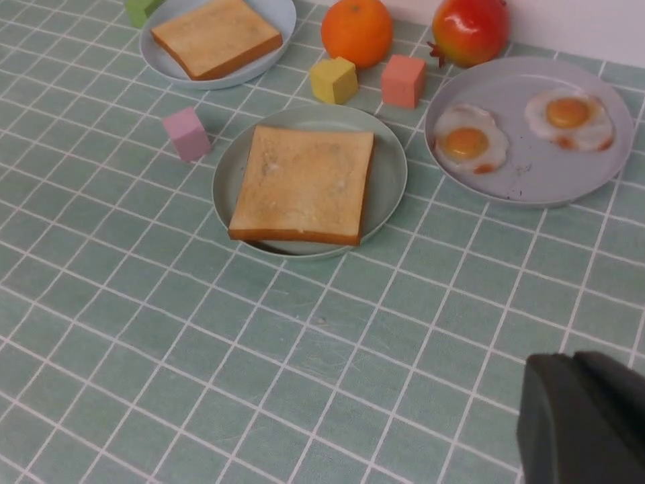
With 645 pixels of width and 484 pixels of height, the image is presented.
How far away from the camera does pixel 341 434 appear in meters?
0.453

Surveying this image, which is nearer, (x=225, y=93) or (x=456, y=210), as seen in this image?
(x=456, y=210)

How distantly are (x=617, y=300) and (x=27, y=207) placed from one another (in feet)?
1.831

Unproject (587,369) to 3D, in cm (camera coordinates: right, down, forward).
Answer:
(4.4, 2.1, 10.1)

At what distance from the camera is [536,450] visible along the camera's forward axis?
91 mm

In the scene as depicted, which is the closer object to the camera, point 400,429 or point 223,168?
point 400,429

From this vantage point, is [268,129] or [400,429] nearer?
[400,429]

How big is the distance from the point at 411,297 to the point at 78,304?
0.977 ft

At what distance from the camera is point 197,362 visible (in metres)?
0.503

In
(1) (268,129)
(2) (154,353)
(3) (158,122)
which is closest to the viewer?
(2) (154,353)

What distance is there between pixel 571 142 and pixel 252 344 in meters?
0.350

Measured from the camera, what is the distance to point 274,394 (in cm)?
47.8

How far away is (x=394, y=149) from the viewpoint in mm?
592

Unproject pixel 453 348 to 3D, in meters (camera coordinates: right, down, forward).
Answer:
(0.104, 0.084, 0.480)

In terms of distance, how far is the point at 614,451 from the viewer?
84 mm

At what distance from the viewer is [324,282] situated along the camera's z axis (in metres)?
0.530

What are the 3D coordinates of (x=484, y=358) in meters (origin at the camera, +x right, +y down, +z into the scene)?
(0.126, 0.091, 0.473)

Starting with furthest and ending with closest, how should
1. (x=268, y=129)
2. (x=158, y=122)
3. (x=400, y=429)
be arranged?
(x=158, y=122)
(x=268, y=129)
(x=400, y=429)

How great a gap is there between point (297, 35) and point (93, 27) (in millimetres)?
271

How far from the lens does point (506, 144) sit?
1.919 feet

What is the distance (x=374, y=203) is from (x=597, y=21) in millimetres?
292

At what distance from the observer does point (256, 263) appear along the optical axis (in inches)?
21.68

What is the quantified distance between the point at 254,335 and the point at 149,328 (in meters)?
0.094
